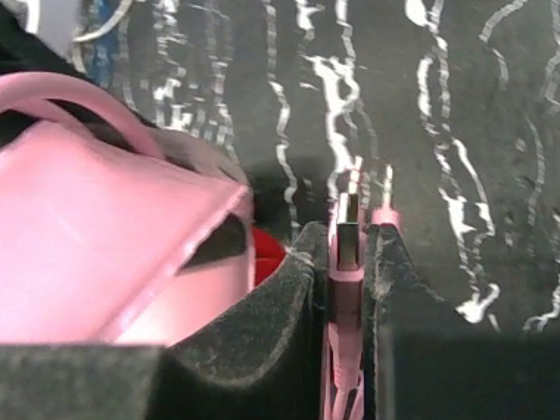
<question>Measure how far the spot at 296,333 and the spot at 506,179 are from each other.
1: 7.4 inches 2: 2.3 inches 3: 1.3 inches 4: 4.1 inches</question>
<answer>1</answer>
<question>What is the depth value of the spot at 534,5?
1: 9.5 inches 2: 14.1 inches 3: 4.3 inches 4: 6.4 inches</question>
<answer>1</answer>
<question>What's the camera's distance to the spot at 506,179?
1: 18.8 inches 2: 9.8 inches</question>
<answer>2</answer>
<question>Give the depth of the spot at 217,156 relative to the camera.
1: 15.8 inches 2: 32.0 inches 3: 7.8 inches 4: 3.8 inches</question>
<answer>3</answer>
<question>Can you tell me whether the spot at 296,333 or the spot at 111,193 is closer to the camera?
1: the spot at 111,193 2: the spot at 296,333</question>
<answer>2</answer>
